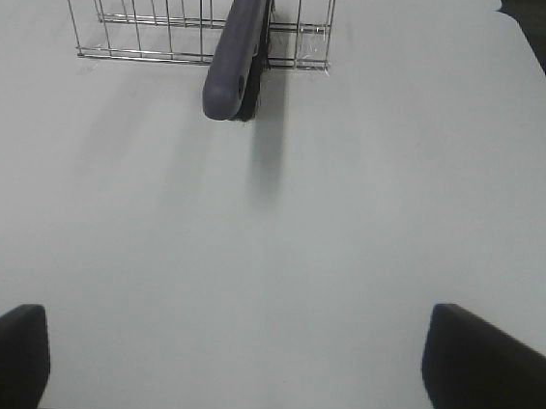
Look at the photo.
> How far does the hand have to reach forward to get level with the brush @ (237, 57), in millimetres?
About 269 mm along the axis.
